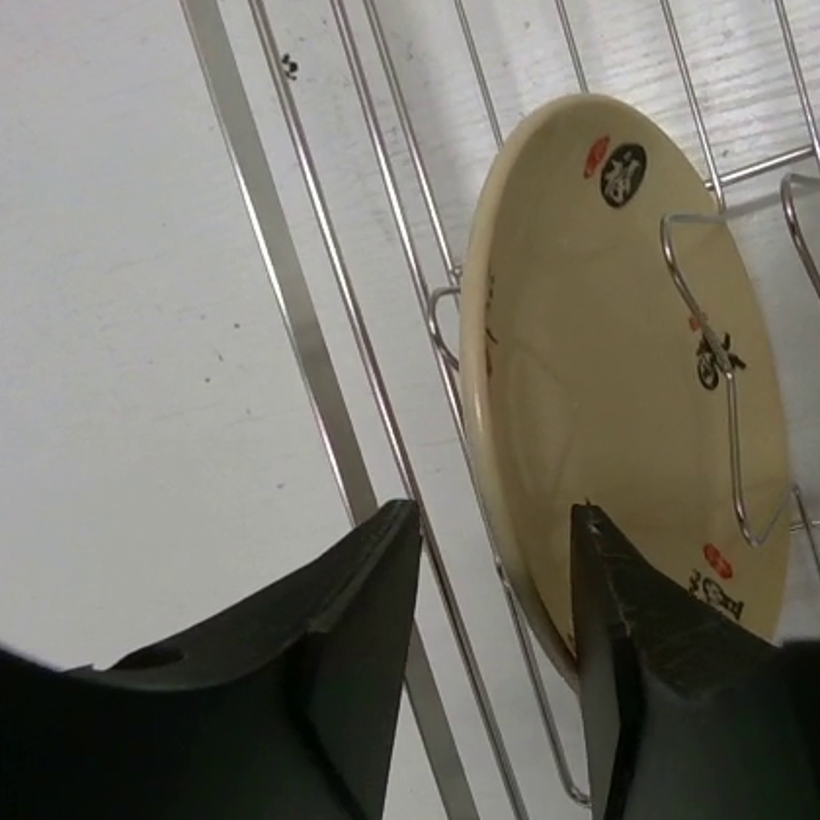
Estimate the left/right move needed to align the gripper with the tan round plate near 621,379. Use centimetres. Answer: 2.9 centimetres to the right or so.
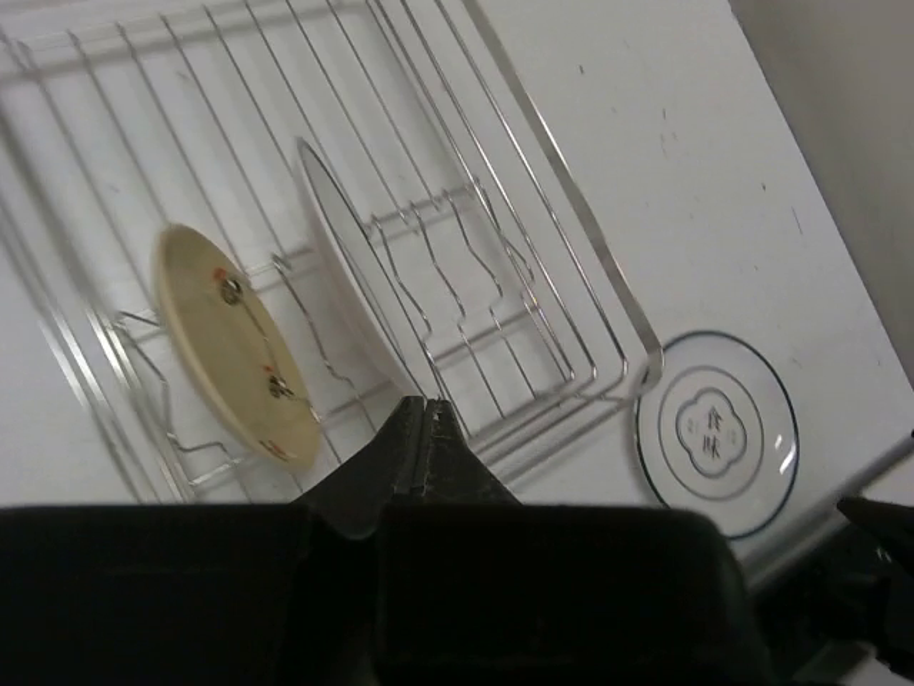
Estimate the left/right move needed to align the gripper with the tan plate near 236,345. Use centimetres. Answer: 11.4 centimetres to the left or so.
